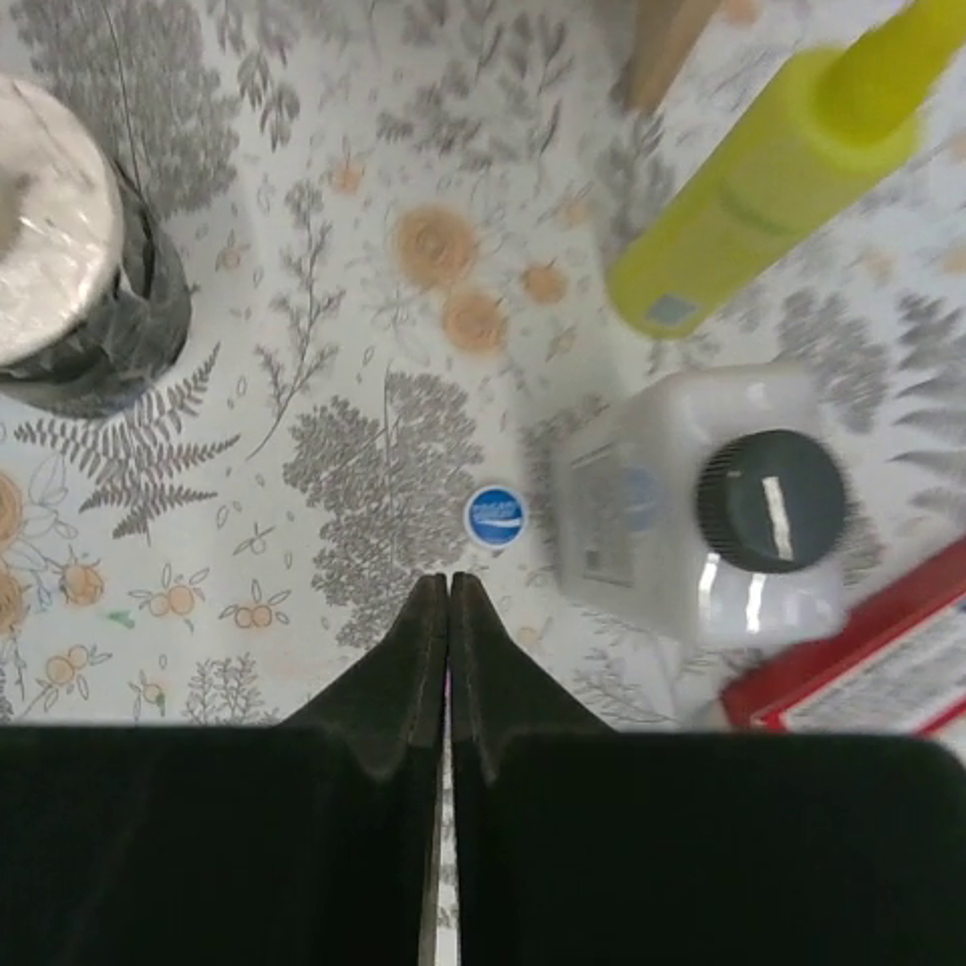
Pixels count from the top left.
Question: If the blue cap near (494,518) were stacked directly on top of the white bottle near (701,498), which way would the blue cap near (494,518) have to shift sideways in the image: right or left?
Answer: right

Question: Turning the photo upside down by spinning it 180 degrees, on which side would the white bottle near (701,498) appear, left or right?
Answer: left

